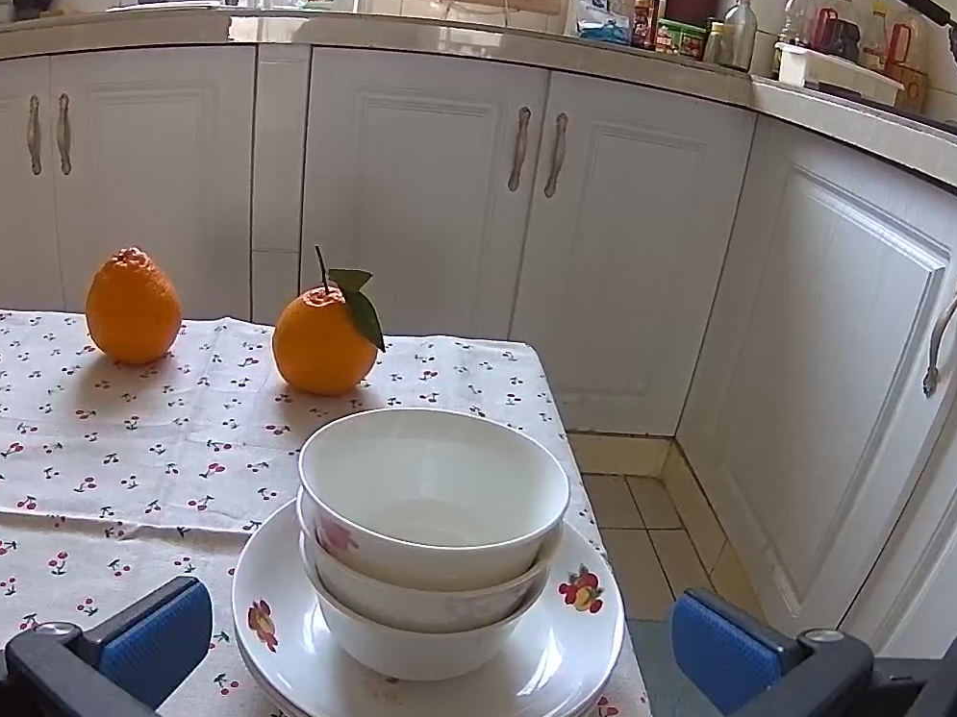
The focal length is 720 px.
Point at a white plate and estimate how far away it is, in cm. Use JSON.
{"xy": [556, 663], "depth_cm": 32.3}
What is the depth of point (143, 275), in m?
0.53
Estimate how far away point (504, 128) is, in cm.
109.3
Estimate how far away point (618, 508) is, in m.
1.37
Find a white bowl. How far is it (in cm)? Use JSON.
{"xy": [417, 499], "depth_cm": 32.6}
